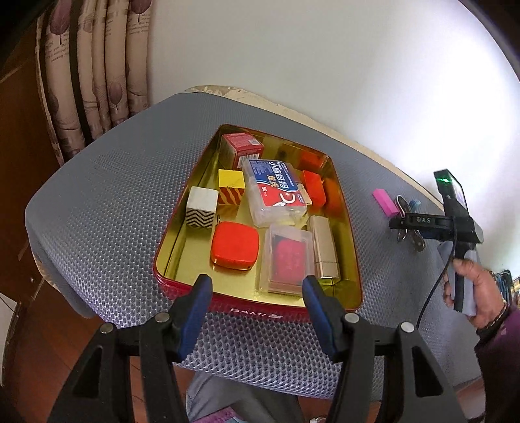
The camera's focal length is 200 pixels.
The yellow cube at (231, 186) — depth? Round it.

Estimated at 23 cm.

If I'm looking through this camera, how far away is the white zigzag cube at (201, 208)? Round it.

Roughly 20 cm.

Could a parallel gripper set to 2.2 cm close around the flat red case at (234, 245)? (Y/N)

N.

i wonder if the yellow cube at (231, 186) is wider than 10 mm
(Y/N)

Y.

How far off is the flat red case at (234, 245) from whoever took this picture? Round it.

I'd estimate 21 cm.

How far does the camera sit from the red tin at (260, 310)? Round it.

I'd say 16 cm.

